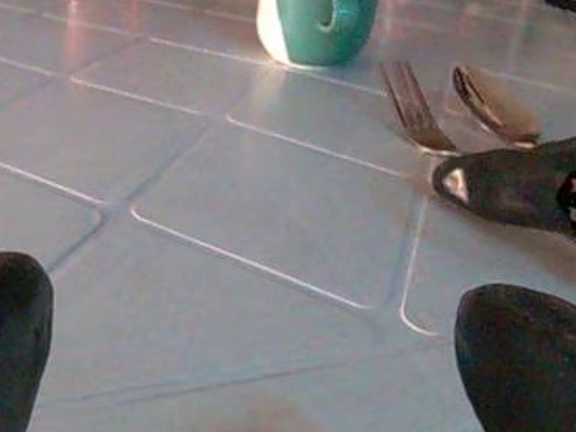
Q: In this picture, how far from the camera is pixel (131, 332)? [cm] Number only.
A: 17.6
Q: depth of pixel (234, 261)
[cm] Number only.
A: 21.6
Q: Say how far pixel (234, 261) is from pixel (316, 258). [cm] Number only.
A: 2.9
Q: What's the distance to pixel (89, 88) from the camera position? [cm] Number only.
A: 35.0
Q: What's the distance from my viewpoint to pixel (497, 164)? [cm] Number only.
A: 24.9
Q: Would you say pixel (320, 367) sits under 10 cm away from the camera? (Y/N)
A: N.
